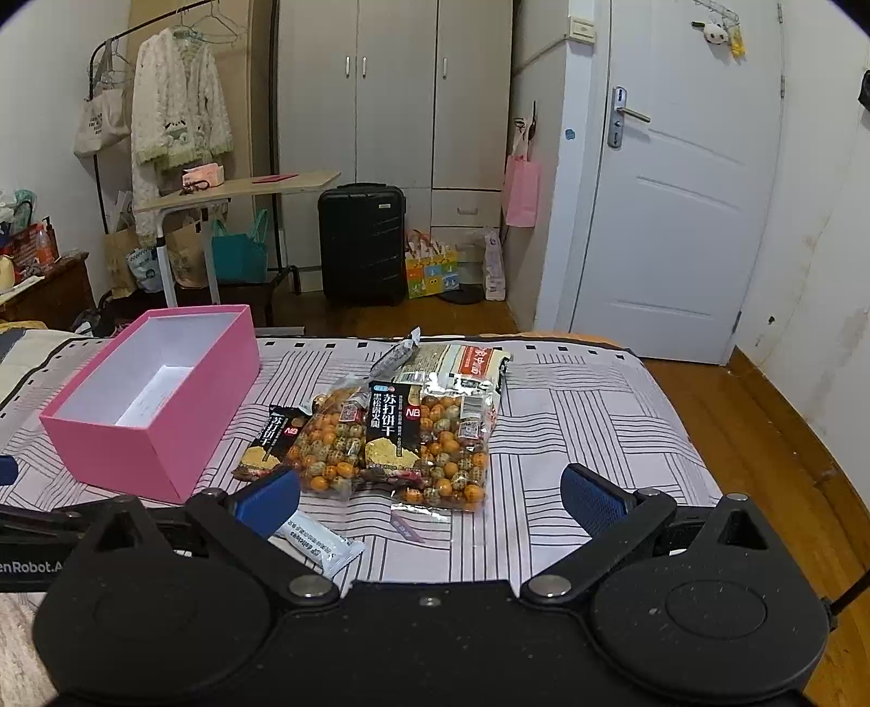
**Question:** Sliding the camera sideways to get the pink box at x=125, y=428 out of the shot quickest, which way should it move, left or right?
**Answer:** right

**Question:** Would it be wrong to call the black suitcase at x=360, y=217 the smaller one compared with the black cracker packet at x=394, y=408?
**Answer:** yes

